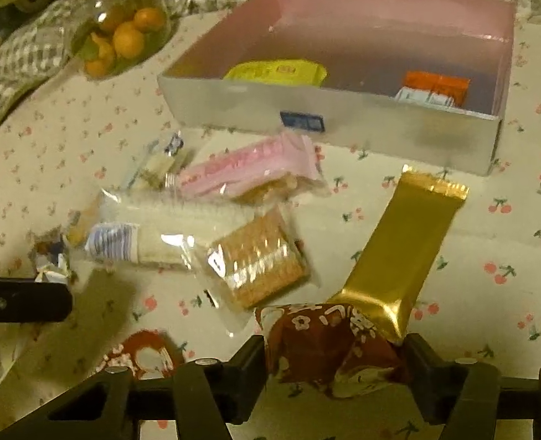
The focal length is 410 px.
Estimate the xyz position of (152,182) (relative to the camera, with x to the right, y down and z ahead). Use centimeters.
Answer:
(-8.1, -2.6, 27.6)

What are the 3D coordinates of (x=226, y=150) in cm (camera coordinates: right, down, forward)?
(-3.3, -5.1, 30.1)

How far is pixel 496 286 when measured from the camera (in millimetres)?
185

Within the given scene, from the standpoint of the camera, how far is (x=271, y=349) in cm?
12.0

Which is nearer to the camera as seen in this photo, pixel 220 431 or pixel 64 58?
pixel 220 431

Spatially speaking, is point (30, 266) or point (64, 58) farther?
point (64, 58)

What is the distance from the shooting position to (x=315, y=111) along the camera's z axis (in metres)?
0.258

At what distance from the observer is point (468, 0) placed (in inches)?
12.37

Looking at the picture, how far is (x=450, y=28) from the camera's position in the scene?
344 mm

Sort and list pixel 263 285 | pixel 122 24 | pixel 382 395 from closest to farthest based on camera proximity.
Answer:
pixel 382 395 → pixel 263 285 → pixel 122 24

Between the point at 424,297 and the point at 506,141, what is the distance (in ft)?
0.445

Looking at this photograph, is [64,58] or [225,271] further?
[64,58]

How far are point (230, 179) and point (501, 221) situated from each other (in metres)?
0.159

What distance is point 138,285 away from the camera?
24.4cm

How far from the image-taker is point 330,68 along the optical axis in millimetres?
338

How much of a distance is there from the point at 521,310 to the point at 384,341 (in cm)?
10.6

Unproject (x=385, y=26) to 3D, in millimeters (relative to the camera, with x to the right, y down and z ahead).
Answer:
(108, -195, 370)

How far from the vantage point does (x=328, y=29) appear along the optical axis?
38.9 centimetres

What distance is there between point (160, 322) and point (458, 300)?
161 mm

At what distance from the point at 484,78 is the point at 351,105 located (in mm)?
140

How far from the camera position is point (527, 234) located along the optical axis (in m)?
0.198

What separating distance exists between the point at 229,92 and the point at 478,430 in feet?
0.868

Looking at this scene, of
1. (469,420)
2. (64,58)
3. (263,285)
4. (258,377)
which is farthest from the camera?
(64,58)
